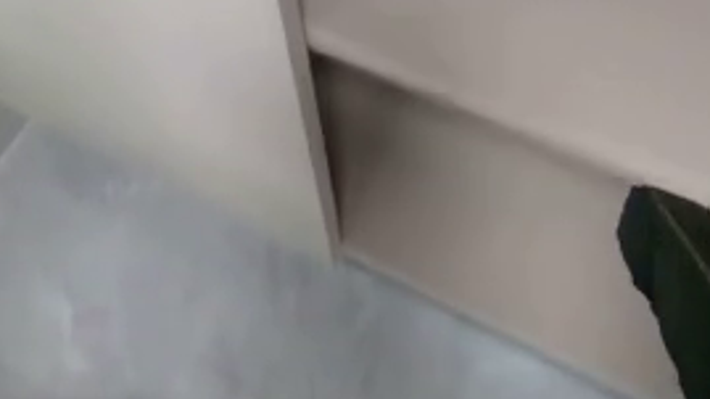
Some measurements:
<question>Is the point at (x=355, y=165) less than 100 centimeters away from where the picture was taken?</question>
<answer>Yep</answer>
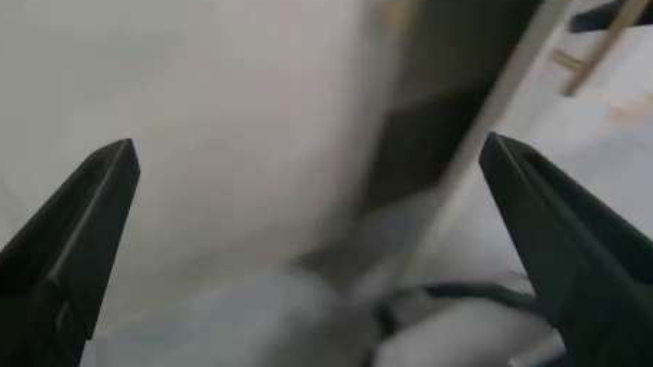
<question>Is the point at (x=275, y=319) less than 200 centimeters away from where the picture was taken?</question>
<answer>Yep</answer>
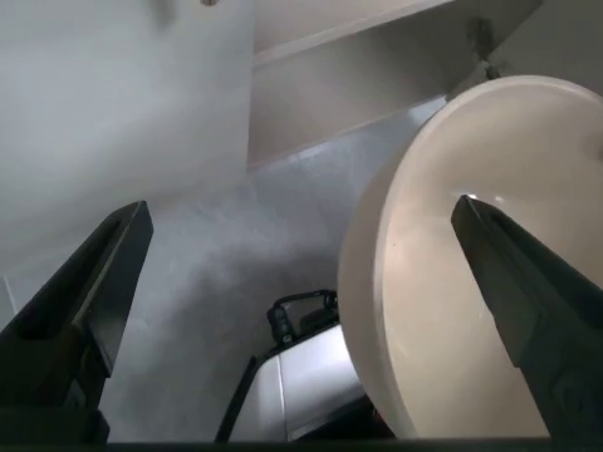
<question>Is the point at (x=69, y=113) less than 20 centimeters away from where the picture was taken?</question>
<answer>Nope</answer>
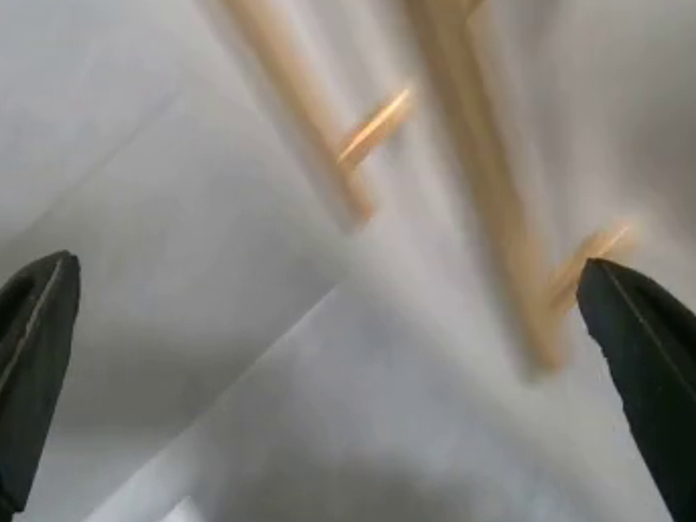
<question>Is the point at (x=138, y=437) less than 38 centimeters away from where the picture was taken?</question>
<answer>Nope</answer>
